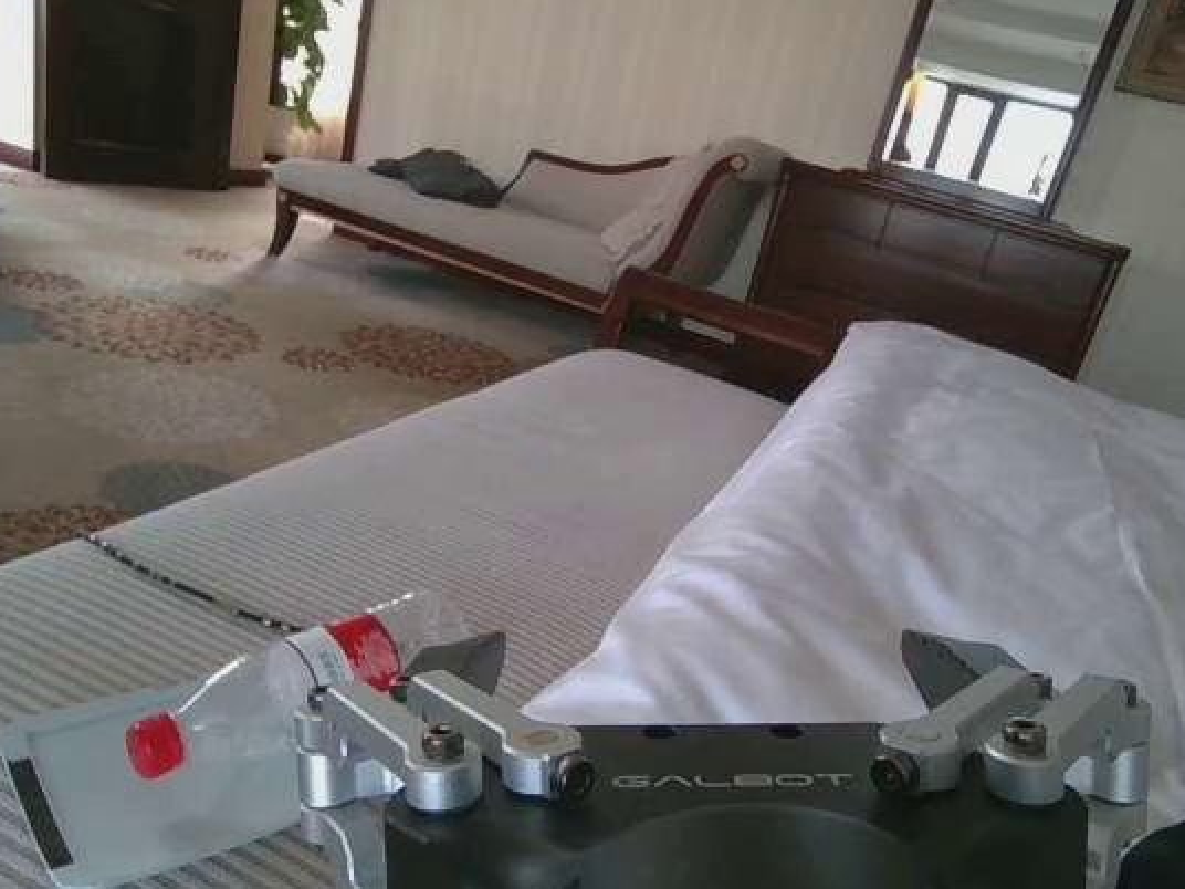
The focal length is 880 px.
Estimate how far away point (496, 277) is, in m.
3.195
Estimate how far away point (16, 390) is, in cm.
184.6
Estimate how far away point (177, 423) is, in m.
1.891
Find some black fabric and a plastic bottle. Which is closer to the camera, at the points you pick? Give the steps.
Black fabric: at (441, 173), depth ≈ 341.2 cm
Plastic bottle: at (239, 713), depth ≈ 49.5 cm
Comparison: 49.5 < 341.2
Closer to the camera: plastic bottle
